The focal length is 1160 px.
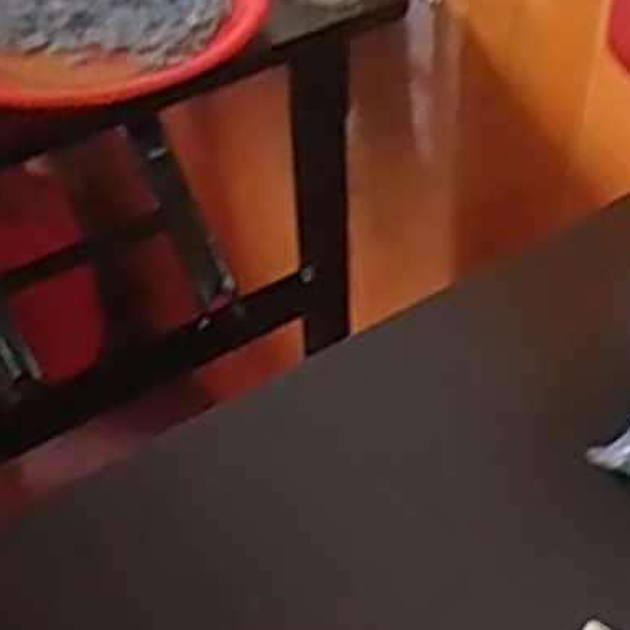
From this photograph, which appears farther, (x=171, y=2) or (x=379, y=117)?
(x=379, y=117)

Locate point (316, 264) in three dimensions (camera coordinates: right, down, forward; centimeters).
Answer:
(0.2, -4.1, 96.4)

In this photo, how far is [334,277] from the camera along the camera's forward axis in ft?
3.185

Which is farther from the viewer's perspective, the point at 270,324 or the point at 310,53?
the point at 270,324

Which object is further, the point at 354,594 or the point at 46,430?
the point at 46,430

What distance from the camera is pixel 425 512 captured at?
0.526 metres

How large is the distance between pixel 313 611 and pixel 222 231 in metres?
0.973

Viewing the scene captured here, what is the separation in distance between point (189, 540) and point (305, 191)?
0.481 metres

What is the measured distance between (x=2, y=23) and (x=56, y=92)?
0.100 metres

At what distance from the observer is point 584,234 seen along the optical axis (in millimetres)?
601

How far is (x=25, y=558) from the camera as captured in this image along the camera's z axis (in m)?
0.430

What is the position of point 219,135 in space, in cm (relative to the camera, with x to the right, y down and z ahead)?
(-10.5, -19.7, 132.1)

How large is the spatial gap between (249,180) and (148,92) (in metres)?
0.686

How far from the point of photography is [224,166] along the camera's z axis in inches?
53.72

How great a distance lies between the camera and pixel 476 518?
0.541 m

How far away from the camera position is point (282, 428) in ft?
1.555

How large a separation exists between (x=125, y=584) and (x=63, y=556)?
2.9 centimetres

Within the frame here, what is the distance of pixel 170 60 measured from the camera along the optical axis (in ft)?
2.497

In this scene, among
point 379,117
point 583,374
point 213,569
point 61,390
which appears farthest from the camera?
point 379,117

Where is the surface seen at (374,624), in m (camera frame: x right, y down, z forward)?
(0.026, 0.139, 0.512)

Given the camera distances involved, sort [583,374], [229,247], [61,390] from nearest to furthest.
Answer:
[583,374] → [61,390] → [229,247]

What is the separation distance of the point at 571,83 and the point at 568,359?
265 mm

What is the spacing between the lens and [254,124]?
1347 mm
